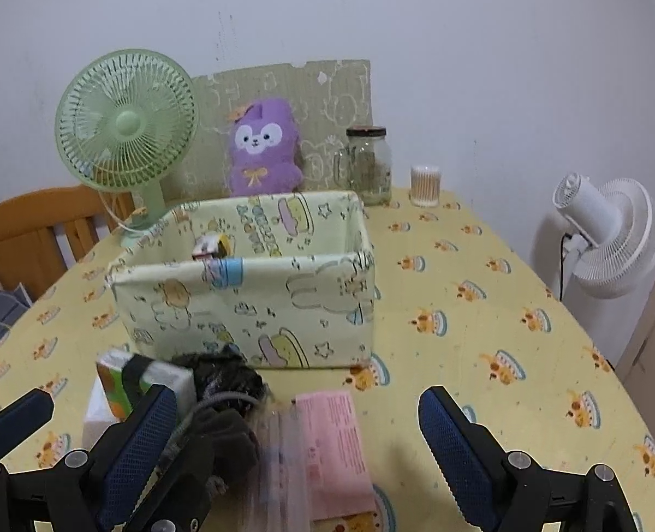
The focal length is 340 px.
Which of the point at (337,349) or the point at (203,167) is the shorter distance from the camera?
A: the point at (203,167)
B: the point at (337,349)
B

Of the two, the point at (372,243) and the point at (172,402), which is closest to the camera?
A: the point at (172,402)
B: the point at (372,243)
A

How distant is the point at (372,243) from the point at (337,349)?
A: 0.47 meters
B: 0.25 meters
C: 0.13 meters
B

what depth is the point at (344,406) at
A: 0.91 meters
B: 0.22 meters
C: 0.44 meters
D: 0.10 meters
B

Could you check which is nearer to the camera, the point at (376,477) or the point at (191,60)?
A: the point at (376,477)
B: the point at (191,60)
A

Please compute the straight-line distance between the point at (376,477) and the point at (344,406).
A: 0.12 meters
B: 0.06 meters
B

Give an estimate of the distance between the point at (172,402) and the point at (191,60).
A: 0.71 meters
B: 1.08 meters
A

